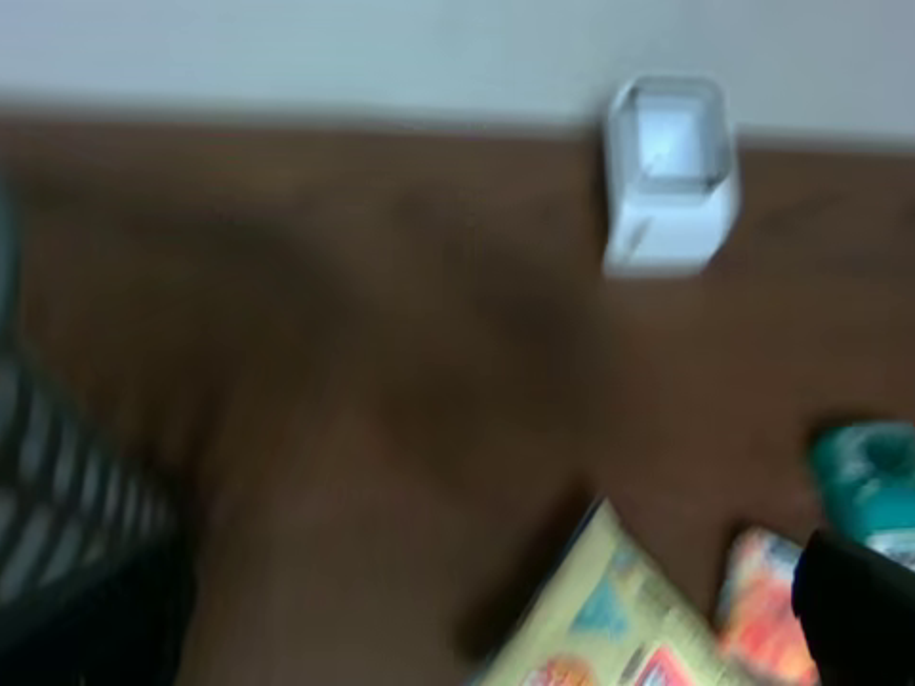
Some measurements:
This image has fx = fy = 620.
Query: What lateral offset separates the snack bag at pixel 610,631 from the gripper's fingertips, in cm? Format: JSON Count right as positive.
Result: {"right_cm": 6.3}
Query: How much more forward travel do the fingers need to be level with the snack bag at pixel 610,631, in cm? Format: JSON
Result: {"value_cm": 15.2}
